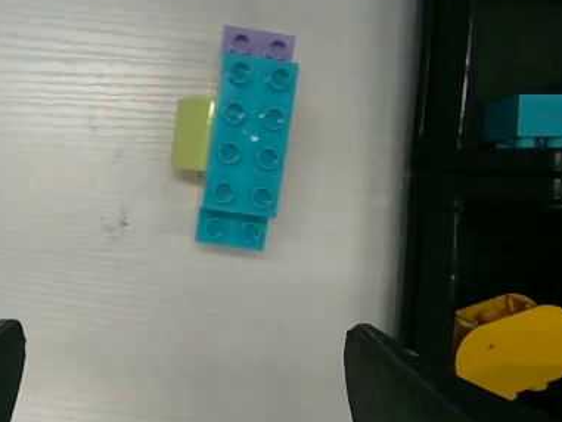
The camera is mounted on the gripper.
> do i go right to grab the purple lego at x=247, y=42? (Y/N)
Y
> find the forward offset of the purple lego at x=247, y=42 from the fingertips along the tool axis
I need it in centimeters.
Still 15.1 centimeters.
